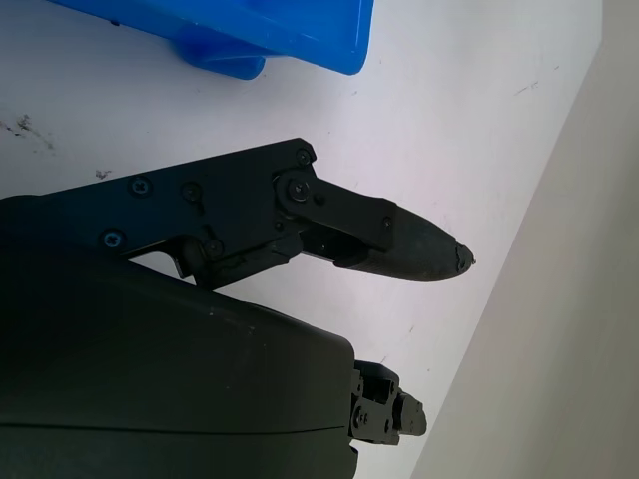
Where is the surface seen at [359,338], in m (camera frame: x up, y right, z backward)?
(-0.084, 0.027, -0.336)

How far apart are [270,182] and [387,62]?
9.57 inches

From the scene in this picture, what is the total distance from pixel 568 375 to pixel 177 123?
723 mm

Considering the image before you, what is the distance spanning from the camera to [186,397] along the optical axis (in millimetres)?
64

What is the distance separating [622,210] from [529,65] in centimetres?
37.7

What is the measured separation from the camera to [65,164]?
0.482 feet

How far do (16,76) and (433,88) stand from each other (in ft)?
0.99

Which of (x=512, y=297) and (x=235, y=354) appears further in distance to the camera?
(x=512, y=297)

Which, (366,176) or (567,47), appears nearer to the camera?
(366,176)

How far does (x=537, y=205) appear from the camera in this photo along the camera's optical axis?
2.280 feet

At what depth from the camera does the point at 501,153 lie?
501mm

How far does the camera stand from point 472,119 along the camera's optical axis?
0.42m

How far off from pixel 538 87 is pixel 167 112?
56.5 cm

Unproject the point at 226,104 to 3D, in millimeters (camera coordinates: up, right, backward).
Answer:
(68, -50, -194)

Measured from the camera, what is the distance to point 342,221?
90 millimetres

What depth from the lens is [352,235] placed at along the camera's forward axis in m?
0.09

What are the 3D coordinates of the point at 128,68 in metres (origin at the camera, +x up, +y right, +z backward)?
(0.070, -0.081, -0.157)

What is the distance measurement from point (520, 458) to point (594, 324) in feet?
0.84

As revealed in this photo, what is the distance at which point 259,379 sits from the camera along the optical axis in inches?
2.90

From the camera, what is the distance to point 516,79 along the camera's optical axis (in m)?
0.49

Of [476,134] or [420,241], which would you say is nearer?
[420,241]

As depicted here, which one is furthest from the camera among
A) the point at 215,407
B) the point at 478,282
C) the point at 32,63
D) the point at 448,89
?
the point at 478,282

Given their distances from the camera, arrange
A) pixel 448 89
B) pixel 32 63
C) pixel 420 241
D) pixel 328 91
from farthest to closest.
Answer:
pixel 448 89 → pixel 328 91 → pixel 32 63 → pixel 420 241
